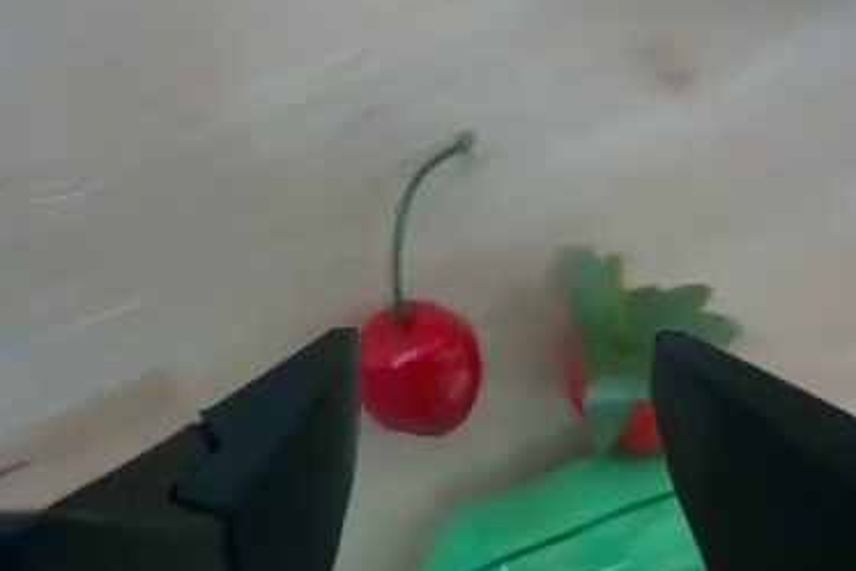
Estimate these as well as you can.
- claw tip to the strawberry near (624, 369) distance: 47 mm
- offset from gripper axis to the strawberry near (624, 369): right: 26 mm; down: 20 mm
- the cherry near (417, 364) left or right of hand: left
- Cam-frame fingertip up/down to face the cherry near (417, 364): down
